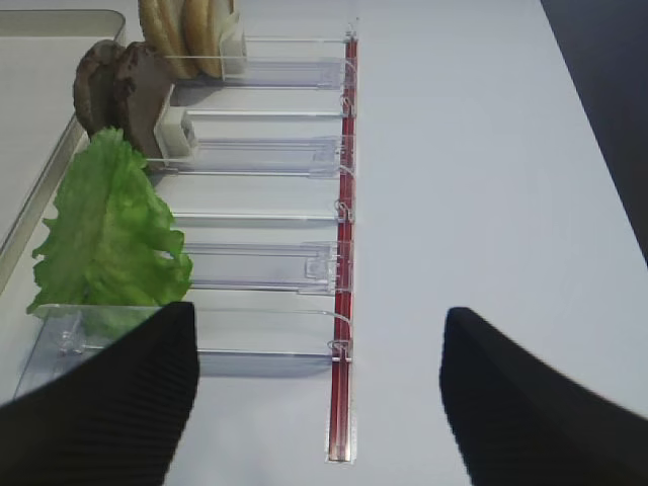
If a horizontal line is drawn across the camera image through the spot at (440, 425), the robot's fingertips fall above it.
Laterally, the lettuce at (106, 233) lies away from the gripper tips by 0.124 meters left.
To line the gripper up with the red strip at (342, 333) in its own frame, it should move 0.011 meters right and 0.109 meters down.
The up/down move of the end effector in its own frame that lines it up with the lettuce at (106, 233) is 0.039 meters down.
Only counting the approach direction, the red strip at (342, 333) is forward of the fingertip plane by 0.161 meters.
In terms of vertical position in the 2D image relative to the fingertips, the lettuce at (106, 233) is further up.
